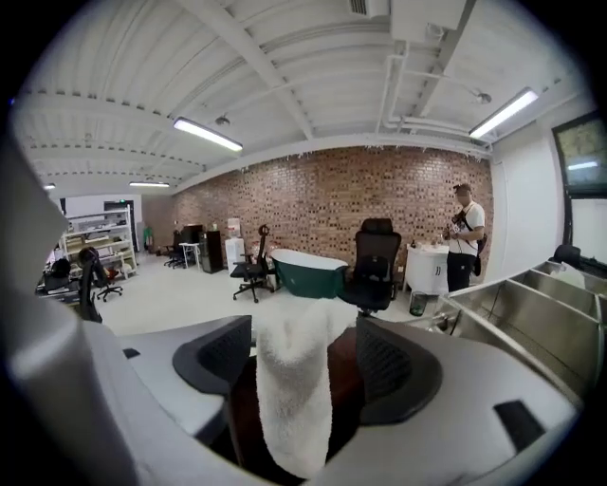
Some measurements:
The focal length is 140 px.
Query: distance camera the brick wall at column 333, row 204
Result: It's 241.9 centimetres away.
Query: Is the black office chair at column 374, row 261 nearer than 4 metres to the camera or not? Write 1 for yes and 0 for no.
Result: 1
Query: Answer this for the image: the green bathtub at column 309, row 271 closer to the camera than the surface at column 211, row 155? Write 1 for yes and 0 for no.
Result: 1
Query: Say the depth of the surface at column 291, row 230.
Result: About 276.0 centimetres from the camera.
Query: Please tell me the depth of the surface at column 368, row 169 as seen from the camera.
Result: The depth is 211.4 centimetres.
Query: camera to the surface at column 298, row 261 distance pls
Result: Roughly 223.6 centimetres from the viewpoint.
